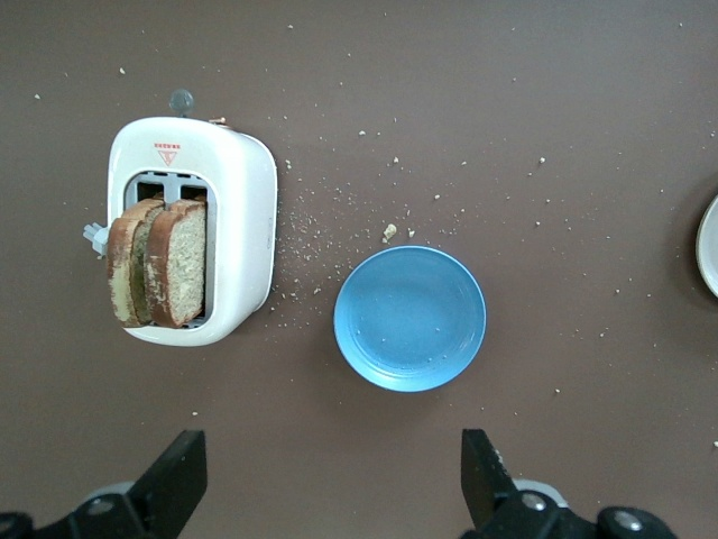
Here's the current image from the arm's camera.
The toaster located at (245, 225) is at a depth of 17 in.
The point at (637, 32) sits 20 in from the camera.
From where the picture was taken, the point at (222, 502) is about 25 in away.
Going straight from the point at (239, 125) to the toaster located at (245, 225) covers 7 in.
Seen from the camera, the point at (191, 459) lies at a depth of 5 in.
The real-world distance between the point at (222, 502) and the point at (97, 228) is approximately 17 in.
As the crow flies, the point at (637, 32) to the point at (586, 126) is 5 in.
